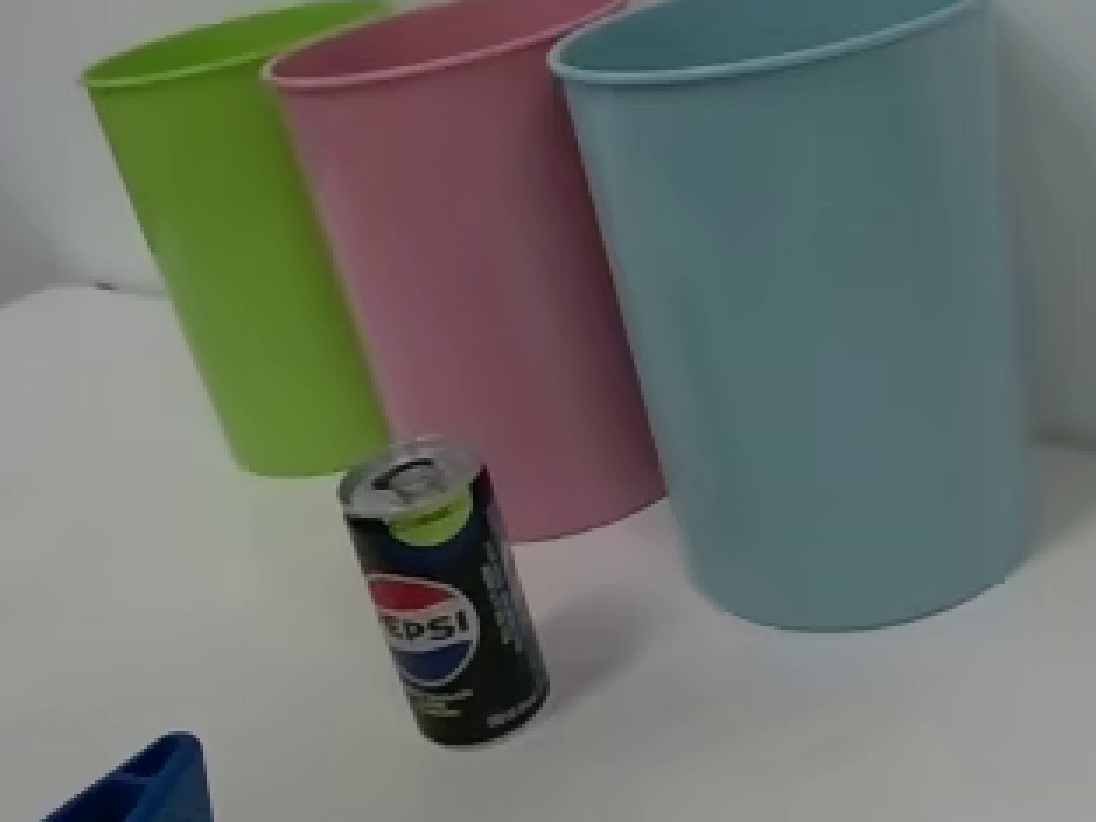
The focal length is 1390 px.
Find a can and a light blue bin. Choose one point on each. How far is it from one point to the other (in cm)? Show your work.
Can: pixel (442, 592), depth ≈ 47.5 cm
Light blue bin: pixel (810, 288), depth ≈ 46.5 cm
Offset in the image plane ≈ 16.3 cm
Depth offset = 47.5 - 46.5 = 1.0 cm
Distance = sqrt(offset in the image plane^2 + depth offset^2) = sqrt(16.3^2 + 1.0^2) = 16.3 cm
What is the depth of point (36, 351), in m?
1.017
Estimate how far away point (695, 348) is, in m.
0.494
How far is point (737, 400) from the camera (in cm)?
49.5
